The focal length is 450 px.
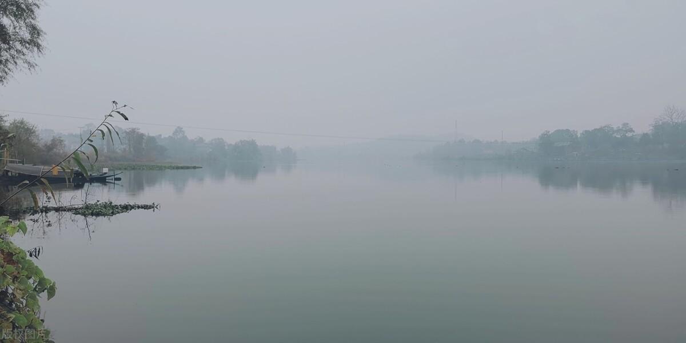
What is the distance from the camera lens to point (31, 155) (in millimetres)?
39156

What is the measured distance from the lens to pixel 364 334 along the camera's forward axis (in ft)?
20.0

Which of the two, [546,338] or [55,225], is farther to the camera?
[55,225]

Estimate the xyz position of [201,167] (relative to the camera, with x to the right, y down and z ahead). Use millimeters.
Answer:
(-25287, -664, 79938)

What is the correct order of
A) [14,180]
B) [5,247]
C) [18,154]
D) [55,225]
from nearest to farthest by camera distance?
[5,247], [55,225], [14,180], [18,154]

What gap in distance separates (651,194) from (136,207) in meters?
27.6

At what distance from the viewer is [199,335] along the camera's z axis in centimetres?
609

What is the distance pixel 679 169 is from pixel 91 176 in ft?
233

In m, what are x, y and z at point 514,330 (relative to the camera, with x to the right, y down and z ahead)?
(2.39, 2.21, 6.24)

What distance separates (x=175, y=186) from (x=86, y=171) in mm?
31699

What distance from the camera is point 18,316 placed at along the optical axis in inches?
143

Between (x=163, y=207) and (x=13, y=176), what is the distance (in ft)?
52.2

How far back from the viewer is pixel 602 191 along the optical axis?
27969 mm

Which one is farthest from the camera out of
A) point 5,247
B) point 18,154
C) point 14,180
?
point 18,154

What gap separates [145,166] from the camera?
69000mm

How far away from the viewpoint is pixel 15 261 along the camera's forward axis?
12.7 ft

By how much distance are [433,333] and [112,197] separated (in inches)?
923

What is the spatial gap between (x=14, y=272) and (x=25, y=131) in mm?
46637

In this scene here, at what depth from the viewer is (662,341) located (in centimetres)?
587

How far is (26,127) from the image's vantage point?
139 feet

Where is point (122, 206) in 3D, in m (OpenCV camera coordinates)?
(-9.36, 1.49, 19.00)

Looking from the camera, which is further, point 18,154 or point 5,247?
point 18,154
